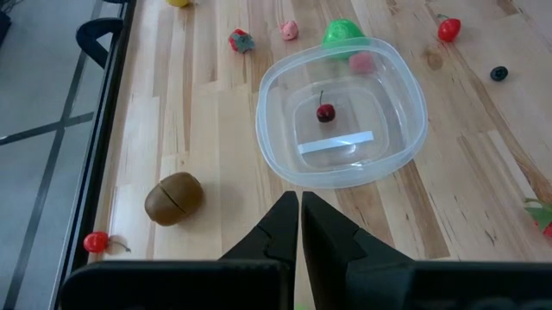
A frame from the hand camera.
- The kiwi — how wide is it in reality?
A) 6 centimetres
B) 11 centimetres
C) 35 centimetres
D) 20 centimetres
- A
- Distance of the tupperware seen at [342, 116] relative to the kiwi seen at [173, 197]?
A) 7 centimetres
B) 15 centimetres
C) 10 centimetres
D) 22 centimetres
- D
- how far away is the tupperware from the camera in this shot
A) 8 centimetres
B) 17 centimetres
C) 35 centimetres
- C
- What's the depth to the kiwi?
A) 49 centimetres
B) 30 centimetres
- B
